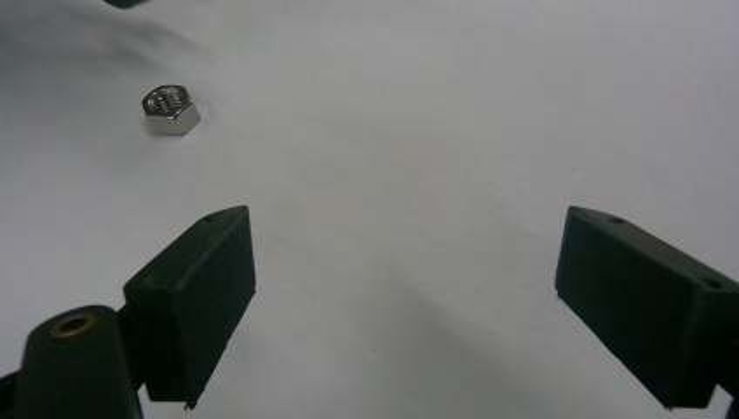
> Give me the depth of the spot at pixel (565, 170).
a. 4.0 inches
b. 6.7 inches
b.
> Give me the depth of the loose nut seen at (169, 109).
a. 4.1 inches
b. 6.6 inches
b.
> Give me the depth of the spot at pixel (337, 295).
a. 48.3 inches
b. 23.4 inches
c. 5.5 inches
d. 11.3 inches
c.
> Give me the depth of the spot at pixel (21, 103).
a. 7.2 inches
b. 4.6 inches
a.
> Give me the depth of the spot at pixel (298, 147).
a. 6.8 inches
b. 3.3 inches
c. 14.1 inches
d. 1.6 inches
a.
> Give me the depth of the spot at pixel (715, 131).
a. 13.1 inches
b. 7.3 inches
b.
